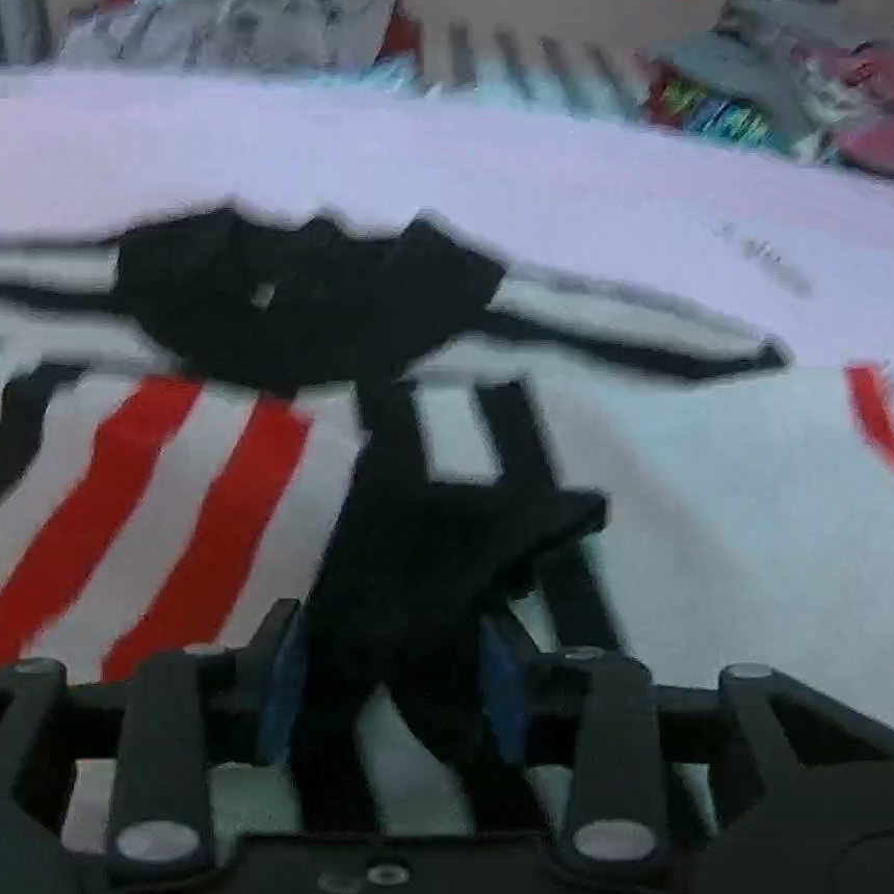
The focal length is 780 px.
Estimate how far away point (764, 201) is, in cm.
39.4
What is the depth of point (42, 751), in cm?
7.2
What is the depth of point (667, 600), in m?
0.193
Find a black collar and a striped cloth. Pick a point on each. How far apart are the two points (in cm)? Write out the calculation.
Black collar: at (260, 306), depth ≈ 28.0 cm
Striped cloth: at (508, 67), depth ≈ 136.5 cm
Gap in the image plane ≈ 72.7 cm
Depth gap = 136.5 − 28.0 = 108.5 cm
Straight-line distance = √(gap in the image plane² + depth gap²) = √(72.7² + 108.5²) = 130.6 cm
